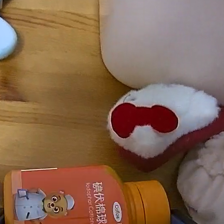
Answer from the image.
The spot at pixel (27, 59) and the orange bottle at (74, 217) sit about 6 in from each other.
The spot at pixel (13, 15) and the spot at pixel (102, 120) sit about 5 in from each other.
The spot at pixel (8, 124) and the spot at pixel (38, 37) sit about 3 in from each other.
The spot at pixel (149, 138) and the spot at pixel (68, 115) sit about 3 in from each other.
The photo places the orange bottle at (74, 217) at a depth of 5 in.
